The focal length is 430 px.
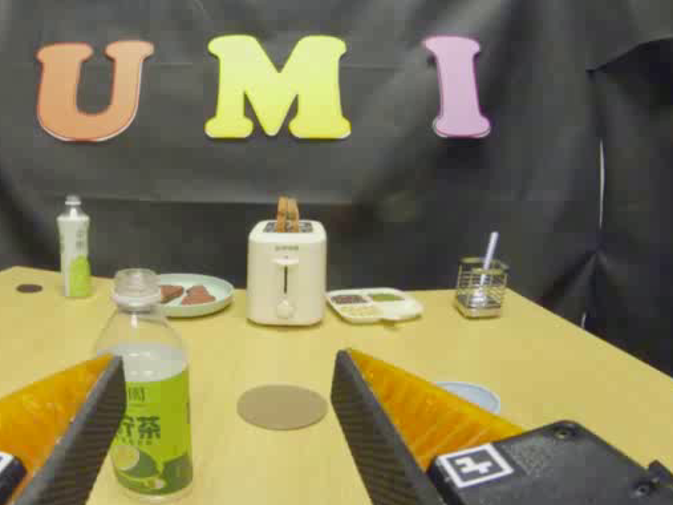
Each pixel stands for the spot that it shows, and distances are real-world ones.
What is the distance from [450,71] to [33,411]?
1097 mm

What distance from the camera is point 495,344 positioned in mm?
599

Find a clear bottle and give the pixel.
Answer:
(149, 400)

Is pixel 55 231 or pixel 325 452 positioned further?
pixel 55 231

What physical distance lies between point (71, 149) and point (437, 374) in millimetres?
923

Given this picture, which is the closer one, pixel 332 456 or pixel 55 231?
pixel 332 456

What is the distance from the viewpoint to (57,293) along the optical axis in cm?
68.4

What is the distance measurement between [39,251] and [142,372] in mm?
878

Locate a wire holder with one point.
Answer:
(481, 285)

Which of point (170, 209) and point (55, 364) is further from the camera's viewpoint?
point (170, 209)

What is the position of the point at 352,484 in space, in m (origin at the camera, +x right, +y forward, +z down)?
(0.026, 0.295, 0.214)

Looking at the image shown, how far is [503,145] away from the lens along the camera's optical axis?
1002 millimetres

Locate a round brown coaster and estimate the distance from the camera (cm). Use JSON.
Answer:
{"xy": [282, 408], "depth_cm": 41.3}

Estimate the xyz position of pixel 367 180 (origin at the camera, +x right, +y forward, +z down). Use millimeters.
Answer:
(72, 965, -185)

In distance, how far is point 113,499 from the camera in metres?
0.232

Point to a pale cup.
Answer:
(473,394)

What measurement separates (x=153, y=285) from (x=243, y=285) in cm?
73.5

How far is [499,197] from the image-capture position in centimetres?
101.9

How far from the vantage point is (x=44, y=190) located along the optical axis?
2.706ft

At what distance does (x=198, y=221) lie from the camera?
915 millimetres

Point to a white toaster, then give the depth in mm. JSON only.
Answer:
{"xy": [286, 271], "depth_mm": 649}

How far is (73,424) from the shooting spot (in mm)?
93

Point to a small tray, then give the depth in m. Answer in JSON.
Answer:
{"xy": [373, 306], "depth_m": 0.741}
